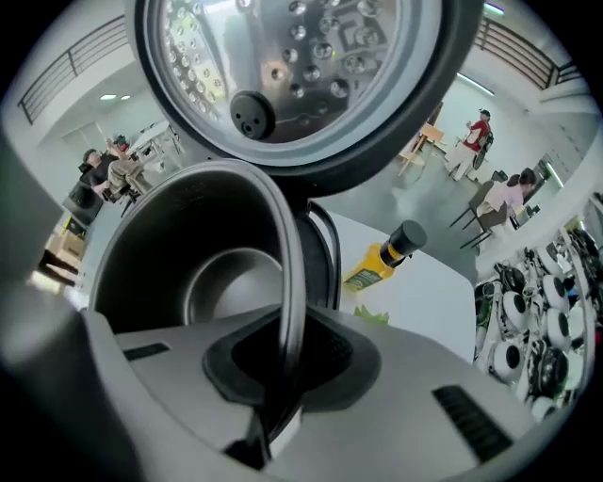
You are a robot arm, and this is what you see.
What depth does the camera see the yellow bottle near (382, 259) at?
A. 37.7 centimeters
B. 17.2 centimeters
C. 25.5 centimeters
B
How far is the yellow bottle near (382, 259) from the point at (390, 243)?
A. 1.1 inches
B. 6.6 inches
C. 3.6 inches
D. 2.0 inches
A
